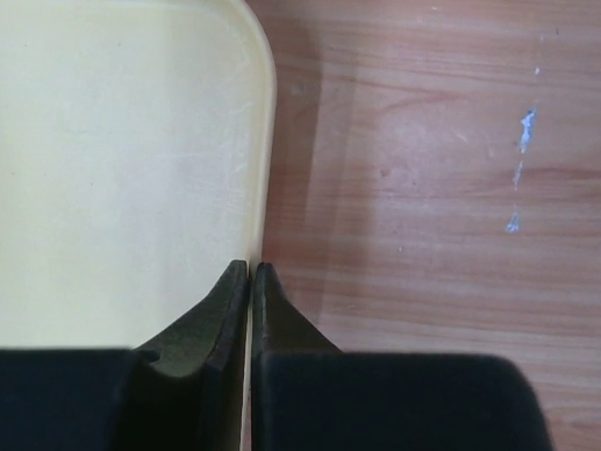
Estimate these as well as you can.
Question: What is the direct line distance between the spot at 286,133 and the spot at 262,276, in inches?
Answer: Estimated: 2.3in.

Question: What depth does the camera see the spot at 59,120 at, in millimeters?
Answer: Estimated at 155mm.

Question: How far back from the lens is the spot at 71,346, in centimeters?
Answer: It's 18.1cm away.

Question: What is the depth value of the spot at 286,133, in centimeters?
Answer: 16.1cm.

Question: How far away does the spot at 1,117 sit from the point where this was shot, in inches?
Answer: Maybe 6.2in.

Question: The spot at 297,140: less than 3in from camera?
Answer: Nope

